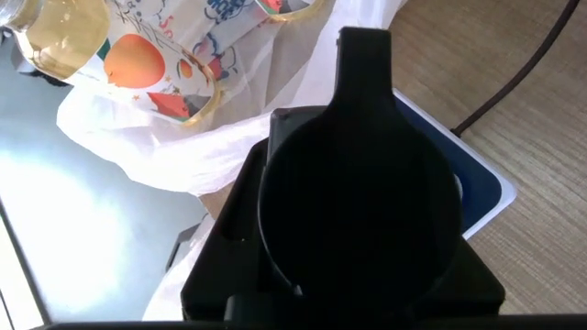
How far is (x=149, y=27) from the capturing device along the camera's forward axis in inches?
9.53

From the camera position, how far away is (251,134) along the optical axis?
22.3 centimetres

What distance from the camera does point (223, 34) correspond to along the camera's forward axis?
0.321m

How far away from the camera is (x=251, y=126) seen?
21.7cm

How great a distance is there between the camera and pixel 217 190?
0.290 meters

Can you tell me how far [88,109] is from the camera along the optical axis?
247 millimetres

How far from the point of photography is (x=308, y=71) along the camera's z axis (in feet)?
0.846

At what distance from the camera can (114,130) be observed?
241mm

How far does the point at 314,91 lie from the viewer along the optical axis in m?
0.250

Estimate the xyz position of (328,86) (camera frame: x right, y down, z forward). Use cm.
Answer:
(3.1, -6.4, 24.4)

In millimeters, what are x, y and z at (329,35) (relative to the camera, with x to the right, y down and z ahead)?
(32, -108, 247)
